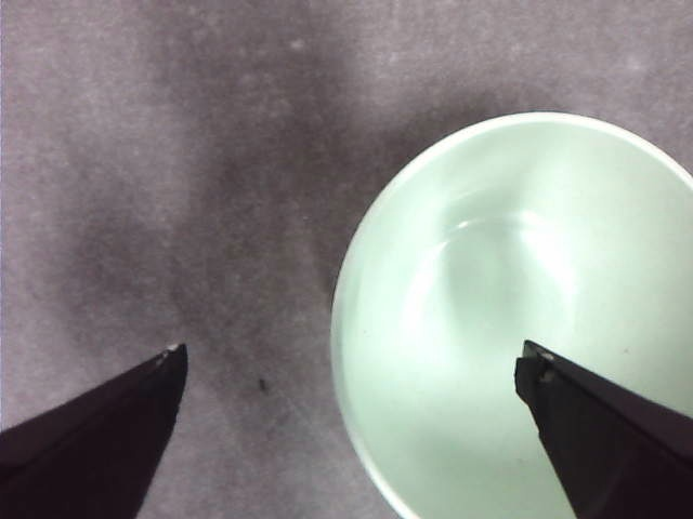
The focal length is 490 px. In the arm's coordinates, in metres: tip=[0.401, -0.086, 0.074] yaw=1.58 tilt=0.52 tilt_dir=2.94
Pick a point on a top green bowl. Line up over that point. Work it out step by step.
Top green bowl: at (539, 227)
Where the gripper would land: (350, 357)
Offset right in the picture ≈ 0.081 m
Offset up in the picture ≈ 0.049 m
Picture right, in the arm's axes = (cos(yaw), sin(yaw)) = (cos(1.58), sin(1.58)) = (-0.009, 1.000)
Picture up, in the arm's axes = (-sin(yaw), cos(yaw)) = (-1.000, -0.009)
Move = offset right · picture right + offset up · picture up = 0.081 · (-0.009, 1.000) + 0.049 · (-1.000, -0.009) = (-0.050, 0.081) m
New position = tip + move = (0.401, -0.086) + (-0.050, 0.081) = (0.351, -0.005) m
Length of the move = √((-0.050)² + 0.081²) = 0.095 m
Lined up before the move (within 0.02 m)? 0.095 ≥ 0.02, so no
